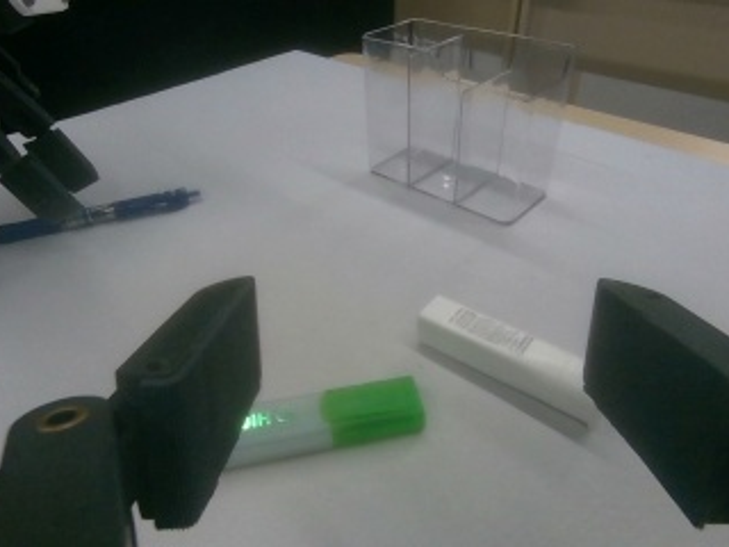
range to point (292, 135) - 453mm
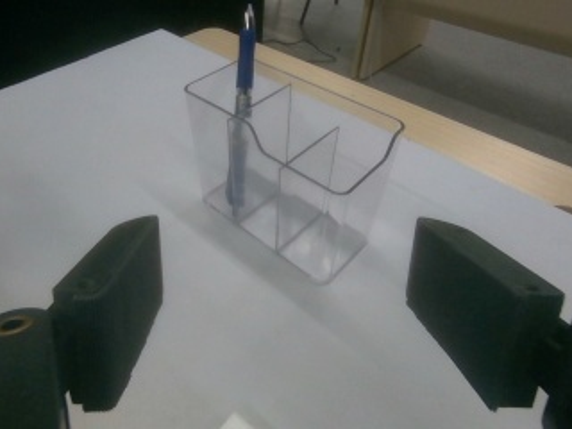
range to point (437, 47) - 2111mm
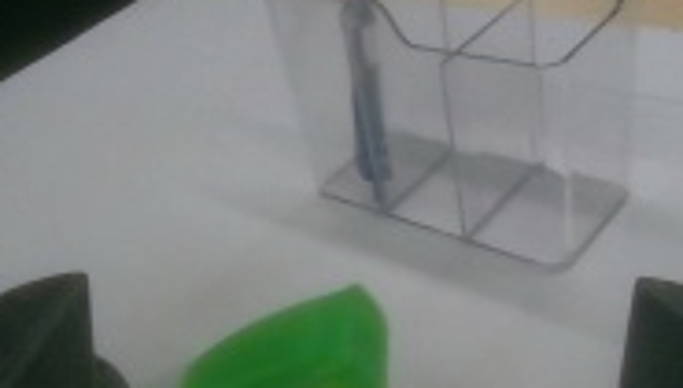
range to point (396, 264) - 329mm
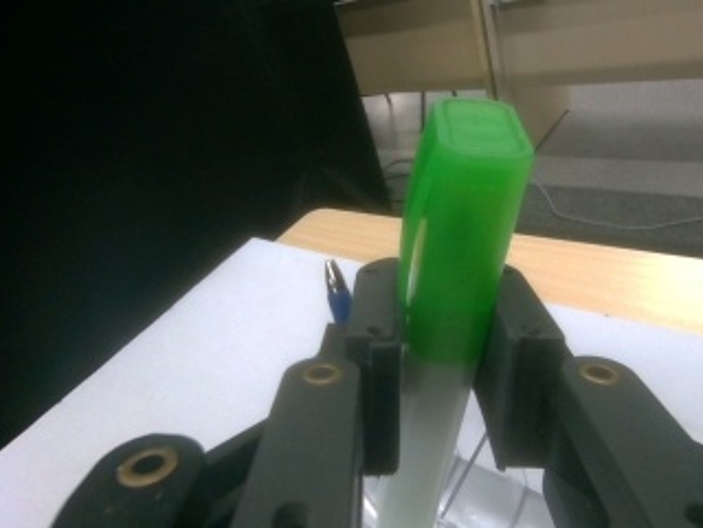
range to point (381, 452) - 78mm
